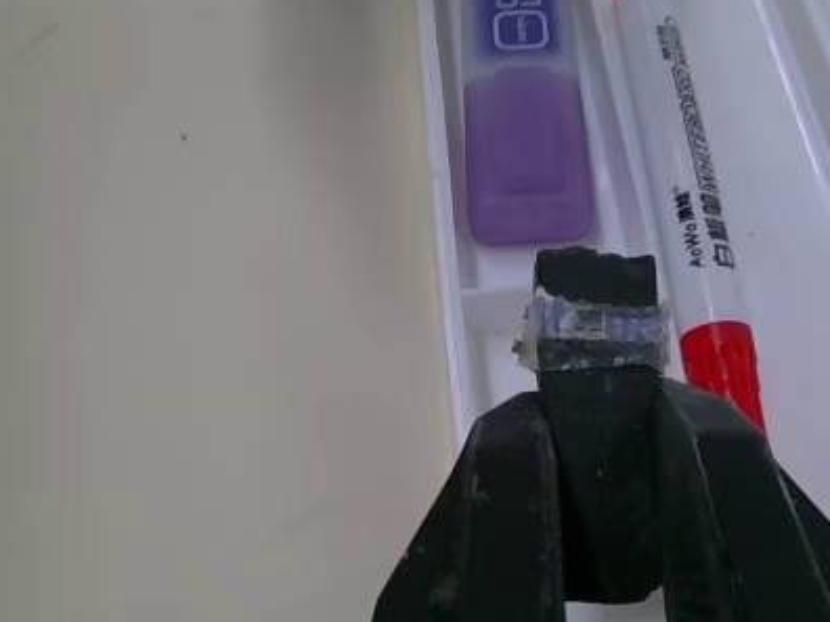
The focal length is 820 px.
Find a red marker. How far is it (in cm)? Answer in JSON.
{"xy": [703, 287], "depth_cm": 16.0}
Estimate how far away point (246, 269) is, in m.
0.17
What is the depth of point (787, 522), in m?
0.07
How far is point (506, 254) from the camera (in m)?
0.17
